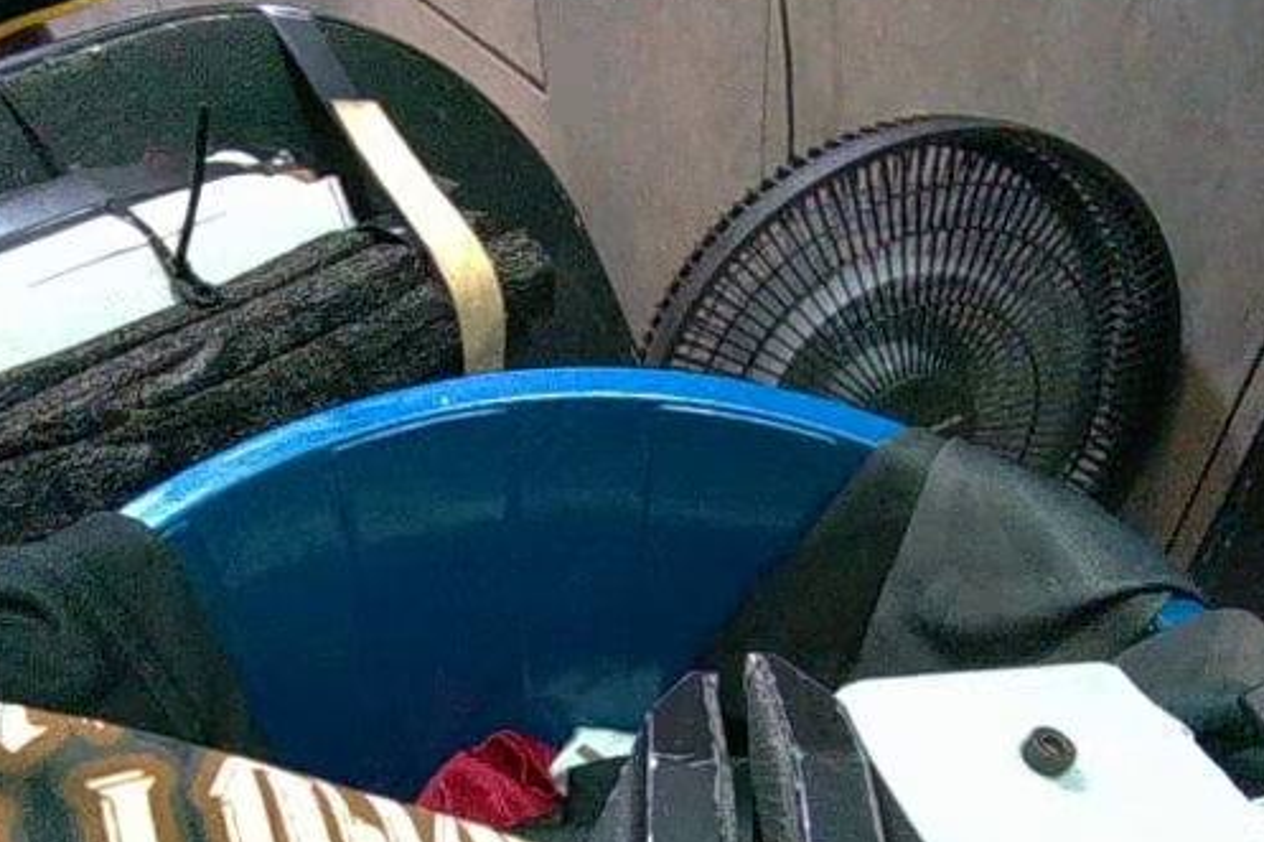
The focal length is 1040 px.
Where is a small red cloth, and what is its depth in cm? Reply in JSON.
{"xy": [494, 777], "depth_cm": 35.2}
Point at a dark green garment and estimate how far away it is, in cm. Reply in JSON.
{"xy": [977, 563], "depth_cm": 25.5}
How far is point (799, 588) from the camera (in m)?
0.29
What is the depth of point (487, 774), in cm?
35.2
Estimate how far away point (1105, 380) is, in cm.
60.9
